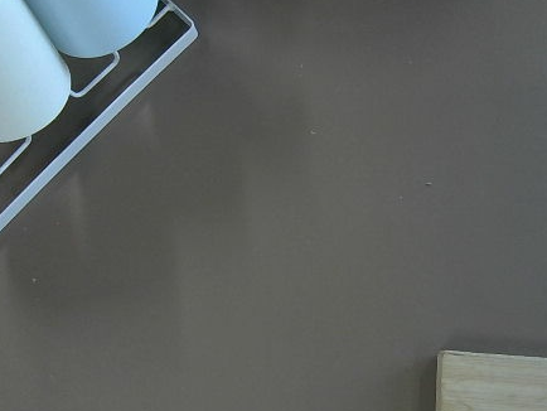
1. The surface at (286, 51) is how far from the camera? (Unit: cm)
44.1 cm
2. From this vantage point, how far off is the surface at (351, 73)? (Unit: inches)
17.0 in
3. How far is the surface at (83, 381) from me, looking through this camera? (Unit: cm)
39.8 cm
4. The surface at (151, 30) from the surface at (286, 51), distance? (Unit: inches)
4.0 in
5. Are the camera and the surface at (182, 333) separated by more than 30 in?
no
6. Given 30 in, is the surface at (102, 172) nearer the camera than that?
yes
